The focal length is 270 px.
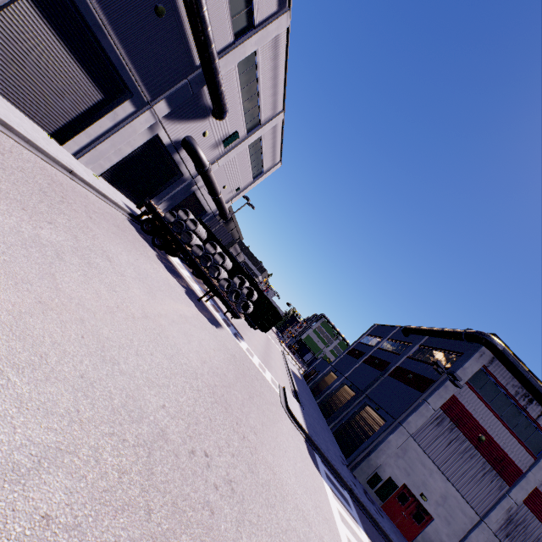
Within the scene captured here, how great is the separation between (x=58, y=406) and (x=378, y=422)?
25262 mm

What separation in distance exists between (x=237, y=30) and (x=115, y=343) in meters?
17.6

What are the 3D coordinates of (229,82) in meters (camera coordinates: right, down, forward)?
(-2.69, -12.11, 17.42)

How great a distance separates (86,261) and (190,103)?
44.8ft

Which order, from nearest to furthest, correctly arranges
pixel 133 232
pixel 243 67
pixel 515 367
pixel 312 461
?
pixel 312 461 → pixel 133 232 → pixel 243 67 → pixel 515 367

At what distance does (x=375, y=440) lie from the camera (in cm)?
1898

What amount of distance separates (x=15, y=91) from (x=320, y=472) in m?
21.1

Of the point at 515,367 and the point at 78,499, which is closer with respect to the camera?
the point at 78,499

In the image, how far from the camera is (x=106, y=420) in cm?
416

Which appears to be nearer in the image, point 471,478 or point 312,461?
point 312,461

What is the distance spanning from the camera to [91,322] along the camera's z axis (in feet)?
18.6

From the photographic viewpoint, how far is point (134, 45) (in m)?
12.1

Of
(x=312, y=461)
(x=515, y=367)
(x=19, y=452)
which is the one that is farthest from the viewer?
(x=515, y=367)

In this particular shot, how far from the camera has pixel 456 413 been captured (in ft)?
65.8

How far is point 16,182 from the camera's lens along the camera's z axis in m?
7.23

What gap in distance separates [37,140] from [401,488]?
2912 cm

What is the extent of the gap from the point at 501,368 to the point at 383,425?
9.91 meters

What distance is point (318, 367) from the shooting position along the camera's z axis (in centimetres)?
4797

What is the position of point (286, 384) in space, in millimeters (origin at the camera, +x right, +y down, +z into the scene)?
(1422, 10337, 24594)

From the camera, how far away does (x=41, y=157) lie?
1036 centimetres

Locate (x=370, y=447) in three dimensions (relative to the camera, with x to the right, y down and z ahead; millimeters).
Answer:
(6948, 12329, 18922)

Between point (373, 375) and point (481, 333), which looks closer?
point (481, 333)

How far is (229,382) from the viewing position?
35.4 feet
